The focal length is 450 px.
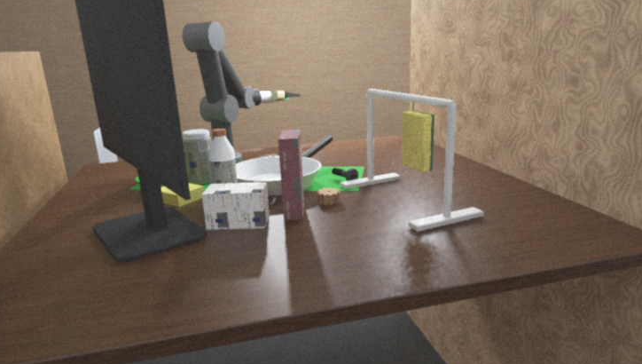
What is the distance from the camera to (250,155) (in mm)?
1515

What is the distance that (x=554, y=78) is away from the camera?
39.19 inches

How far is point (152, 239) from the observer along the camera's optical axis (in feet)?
2.797

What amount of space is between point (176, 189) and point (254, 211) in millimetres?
229

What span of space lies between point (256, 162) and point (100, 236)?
489 millimetres

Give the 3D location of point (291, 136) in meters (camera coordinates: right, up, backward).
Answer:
(-0.060, 0.092, -0.917)

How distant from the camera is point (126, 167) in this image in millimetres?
1434

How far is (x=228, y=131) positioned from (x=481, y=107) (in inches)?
28.65

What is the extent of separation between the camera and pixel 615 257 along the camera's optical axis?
0.728 meters

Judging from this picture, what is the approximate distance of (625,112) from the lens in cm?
83.3

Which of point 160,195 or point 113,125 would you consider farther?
point 113,125

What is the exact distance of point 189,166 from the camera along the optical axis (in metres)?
1.186

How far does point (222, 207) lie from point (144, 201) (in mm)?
158

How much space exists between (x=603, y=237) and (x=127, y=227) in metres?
0.899

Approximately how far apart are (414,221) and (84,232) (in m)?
0.666

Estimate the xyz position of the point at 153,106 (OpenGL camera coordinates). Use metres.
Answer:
(-0.253, 0.114, -0.689)

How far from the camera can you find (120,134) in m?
0.904

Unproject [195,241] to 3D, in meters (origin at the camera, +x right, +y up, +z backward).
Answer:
(-0.237, -0.113, -0.854)

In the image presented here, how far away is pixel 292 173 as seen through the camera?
0.915 m
